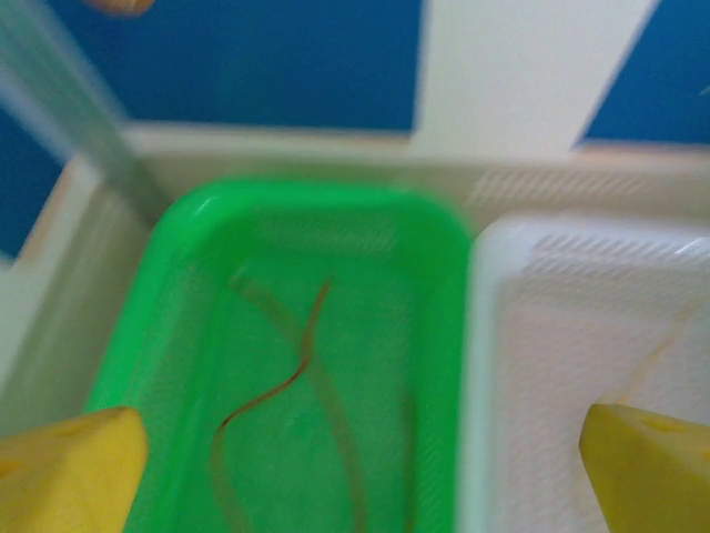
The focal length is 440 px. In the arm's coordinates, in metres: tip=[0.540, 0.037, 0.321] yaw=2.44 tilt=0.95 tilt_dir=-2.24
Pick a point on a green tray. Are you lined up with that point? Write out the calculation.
Green tray: pixel (302, 305)
Going straight down, the gripper lands at: (379, 484)
Gap right in the picture: about -0.070 m
Gap up in the picture: about 0.156 m
Picture right, in the arm's axes = (cos(yaw), sin(yaw)) = (cos(2.44), sin(2.44)) = (-0.764, 0.645)
Picture up, in the arm's axes = (-sin(yaw), cos(yaw)) = (-0.645, -0.764)
Move = gap right * picture right + gap up * picture up = -0.070 * (-0.764, 0.645) + 0.156 * (-0.645, -0.764) = (-0.047, -0.164) m
Target = tip + move = (0.540, 0.037) + (-0.047, -0.164) = (0.493, -0.127) m
Length of the move = sqrt((-0.047)^2 + (-0.164)^2) = 0.171 m
Lined up (within 0.02 m)? 0.171 >= 0.02, so no
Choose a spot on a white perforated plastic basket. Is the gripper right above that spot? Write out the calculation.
White perforated plastic basket: pixel (590, 310)
Going straight down, the gripper lands at: (379, 484)
Gap right in the picture: about 0.195 m
Gap up in the picture: about 0.138 m
Picture right, in the arm's axes = (cos(yaw), sin(yaw)) = (cos(2.44), sin(2.44)) = (-0.764, 0.645)
Picture up, in the arm's axes = (-sin(yaw), cos(yaw)) = (-0.645, -0.764)
Move = gap right * picture right + gap up * picture up = 0.195 * (-0.764, 0.645) + 0.138 * (-0.645, -0.764) = (-0.238, 0.020) m
Target = tip + move = (0.540, 0.037) + (-0.238, 0.020) = (0.302, 0.057) m
Length of the move = sqrt((-0.238)^2 + 0.020^2) = 0.239 m
Lined up (within 0.02 m)? 0.239 >= 0.02, so no
